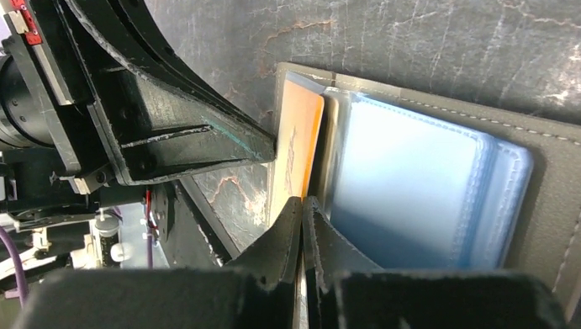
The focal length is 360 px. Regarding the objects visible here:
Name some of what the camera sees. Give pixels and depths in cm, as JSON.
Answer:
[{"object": "orange-gold credit card", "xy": [298, 140], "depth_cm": 16.9}, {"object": "card holder", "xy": [573, 203], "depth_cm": 8.3}]

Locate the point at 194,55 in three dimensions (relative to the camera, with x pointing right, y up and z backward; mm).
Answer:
(-82, 93, -313)

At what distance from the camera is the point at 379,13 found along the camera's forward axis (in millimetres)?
135

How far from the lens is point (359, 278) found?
3.3 cm

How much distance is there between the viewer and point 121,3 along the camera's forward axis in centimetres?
19.0

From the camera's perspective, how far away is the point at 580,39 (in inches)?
3.28

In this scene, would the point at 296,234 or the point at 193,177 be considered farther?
the point at 193,177

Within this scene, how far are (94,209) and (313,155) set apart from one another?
0.374m

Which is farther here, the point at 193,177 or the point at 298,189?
the point at 193,177

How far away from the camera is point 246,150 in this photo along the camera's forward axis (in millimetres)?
193

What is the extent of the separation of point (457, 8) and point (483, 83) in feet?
0.082

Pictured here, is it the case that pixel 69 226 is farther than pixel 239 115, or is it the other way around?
pixel 69 226

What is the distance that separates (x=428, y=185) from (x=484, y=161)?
1.9cm

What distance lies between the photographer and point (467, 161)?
97 millimetres

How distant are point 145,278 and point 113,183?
0.625ft

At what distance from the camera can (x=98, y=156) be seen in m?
0.197

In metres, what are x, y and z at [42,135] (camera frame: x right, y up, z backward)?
(-0.137, 0.016, -0.206)

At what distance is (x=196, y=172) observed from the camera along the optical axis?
0.654 ft
